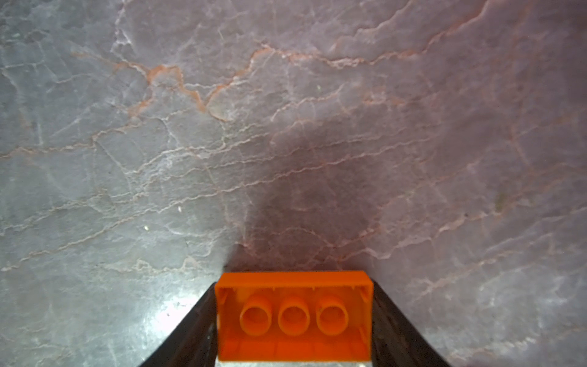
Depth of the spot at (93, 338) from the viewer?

Approximately 10.1 cm.

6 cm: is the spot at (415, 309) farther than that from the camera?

Yes.

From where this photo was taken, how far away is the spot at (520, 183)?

Approximately 9.3 cm.

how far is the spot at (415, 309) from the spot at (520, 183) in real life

Approximately 7.2 cm.

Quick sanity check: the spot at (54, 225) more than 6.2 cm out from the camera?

Yes.

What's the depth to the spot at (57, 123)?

Approximately 9.5 cm.

